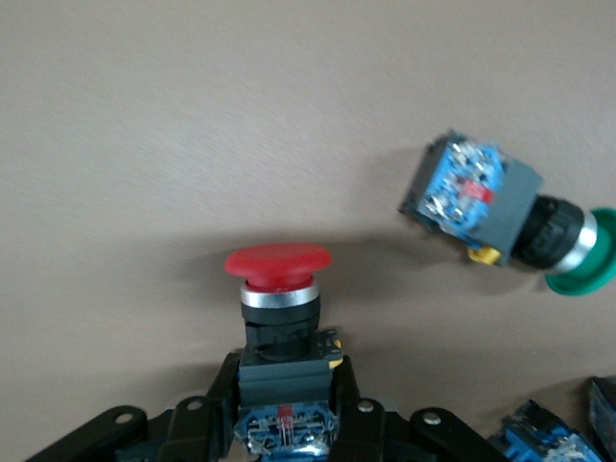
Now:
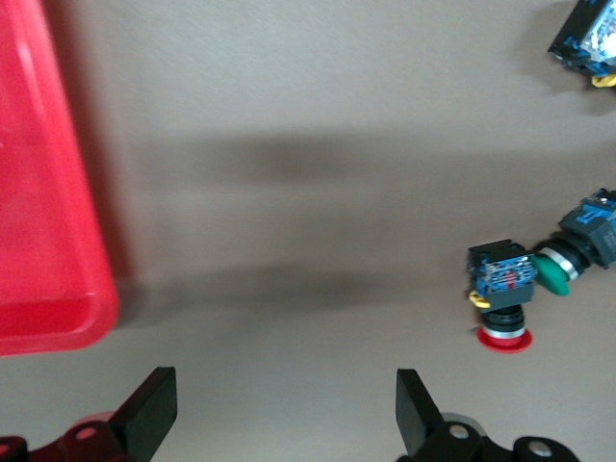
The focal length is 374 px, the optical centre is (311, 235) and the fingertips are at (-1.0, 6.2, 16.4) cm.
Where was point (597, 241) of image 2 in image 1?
out of view
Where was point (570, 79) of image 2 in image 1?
[439, 247]
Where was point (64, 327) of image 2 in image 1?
out of view
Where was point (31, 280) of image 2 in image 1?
out of view
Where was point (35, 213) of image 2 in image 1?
out of view
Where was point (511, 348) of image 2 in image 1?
out of view
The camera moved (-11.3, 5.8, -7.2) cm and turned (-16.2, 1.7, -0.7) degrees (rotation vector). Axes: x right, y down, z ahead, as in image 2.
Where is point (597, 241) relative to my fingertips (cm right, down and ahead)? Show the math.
In image 1: out of view, so can't triangulate
Depth by eye ≈ 24.8 cm
Right of the camera ≈ 19.2 cm
Down from the camera ≈ 0.4 cm
Offset = (right, down, depth) − fingertips = (19.2, 0.4, 24.8) − (-1.0, 6.2, 16.4) = (20.2, -5.8, 8.4) cm
Between the fingers? no
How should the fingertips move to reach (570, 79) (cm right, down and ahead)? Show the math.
In image 1: (439, 247)
Lens distortion: small
Without the rotation = (439, 247) rotated by (16.2, -1.7, 0.7) degrees = (431, 141)
Parallax in x = 431 − 570 = -139 px
Pixels from centre = 431 − 311 = 120 px
Depth = (focal length × move right − pixels from centre × move ahead) / parallax = (374 × (-11.3) − 120 × (-7.2)) / (-139) = (-4226.2 − (-864)) / (-139) = -3362.2 / (-139) = 24.2 cm
Right of the camera ≈ 17.0 cm
Down from the camera ≈ -10.2 cm
Offset = (right, down, depth) − fingertips = (17.0, -10.2, 24.2) − (-1.0, 6.2, 16.4) = (18.0, -16.4, 7.8) cm
Between the fingers? no
